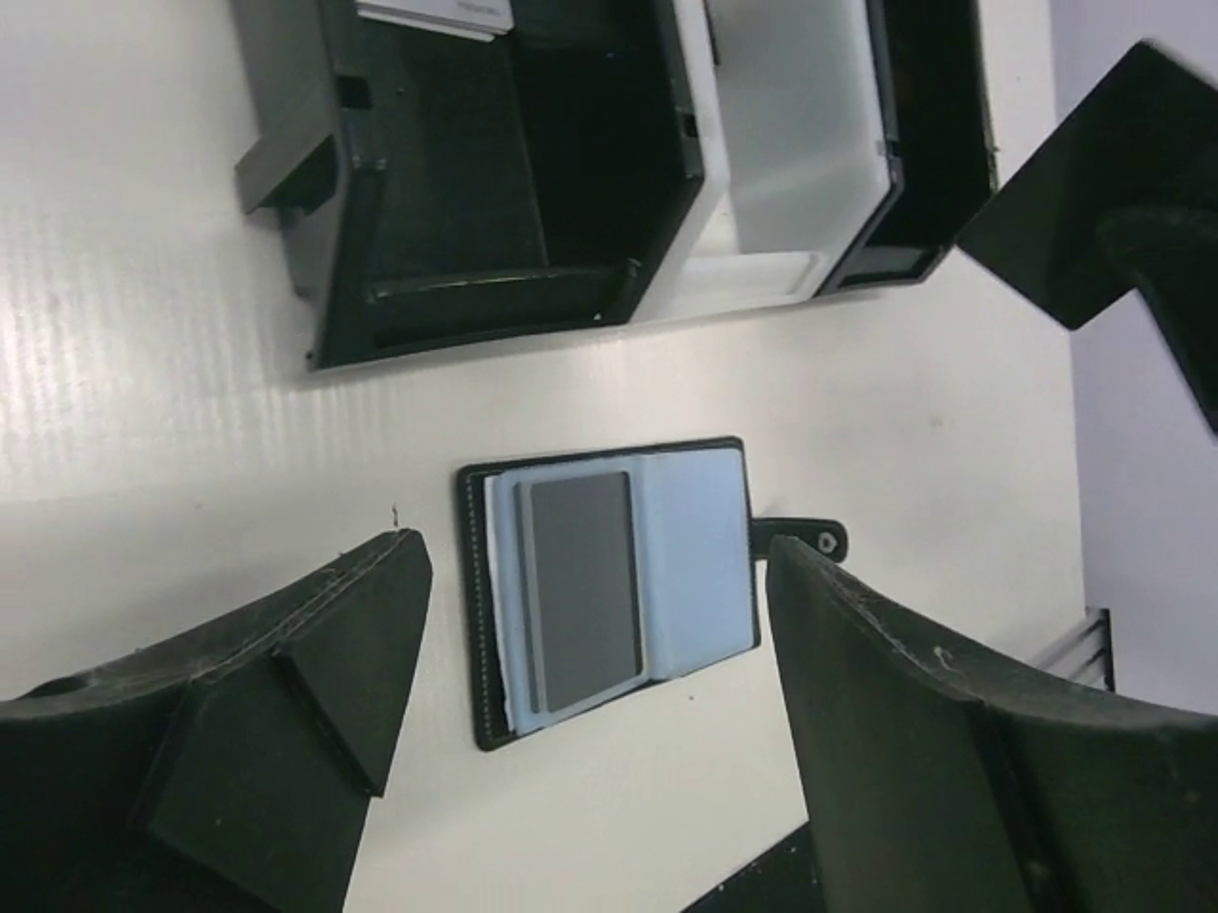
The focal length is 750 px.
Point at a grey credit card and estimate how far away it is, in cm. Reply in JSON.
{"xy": [577, 522], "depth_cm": 29.1}
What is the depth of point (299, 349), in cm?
23.1
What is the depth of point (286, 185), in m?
0.194
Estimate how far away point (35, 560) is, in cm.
18.7
